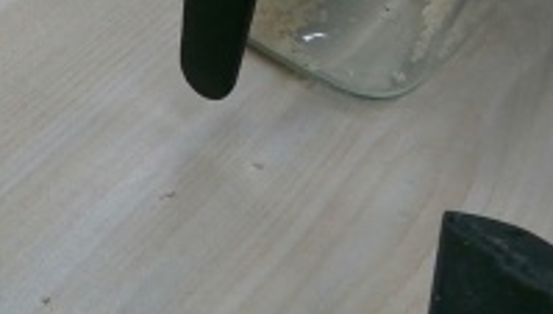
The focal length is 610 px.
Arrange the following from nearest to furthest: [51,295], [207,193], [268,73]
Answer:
[51,295]
[207,193]
[268,73]

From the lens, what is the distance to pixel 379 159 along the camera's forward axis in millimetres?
163

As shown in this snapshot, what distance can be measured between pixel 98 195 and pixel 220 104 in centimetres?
4.4

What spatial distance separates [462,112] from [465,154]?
0.57 inches

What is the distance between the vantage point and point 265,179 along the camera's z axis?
0.154 meters

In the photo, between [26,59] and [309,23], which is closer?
[26,59]

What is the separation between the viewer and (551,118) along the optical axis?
0.591 ft

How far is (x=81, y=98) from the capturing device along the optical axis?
162mm

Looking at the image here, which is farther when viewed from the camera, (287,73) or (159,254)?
(287,73)

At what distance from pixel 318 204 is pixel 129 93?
6.0 centimetres

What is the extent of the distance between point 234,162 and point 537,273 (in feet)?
0.291

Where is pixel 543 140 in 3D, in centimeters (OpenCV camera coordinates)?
(6.9, -0.4, 17.5)

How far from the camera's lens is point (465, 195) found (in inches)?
6.29

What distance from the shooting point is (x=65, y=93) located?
162 mm

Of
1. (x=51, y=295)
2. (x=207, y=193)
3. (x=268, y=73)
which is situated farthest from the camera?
(x=268, y=73)

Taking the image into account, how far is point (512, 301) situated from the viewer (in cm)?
8.1

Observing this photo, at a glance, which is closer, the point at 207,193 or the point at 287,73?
the point at 207,193

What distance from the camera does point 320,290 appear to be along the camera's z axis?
138 mm

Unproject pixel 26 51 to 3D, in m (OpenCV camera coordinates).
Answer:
(-0.073, -0.031, 0.169)

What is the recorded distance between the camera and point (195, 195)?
5.82 inches

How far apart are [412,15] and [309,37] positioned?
0.113 feet

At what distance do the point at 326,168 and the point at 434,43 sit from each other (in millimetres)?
59

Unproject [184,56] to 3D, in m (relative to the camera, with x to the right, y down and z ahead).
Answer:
(-0.021, -0.023, 0.138)
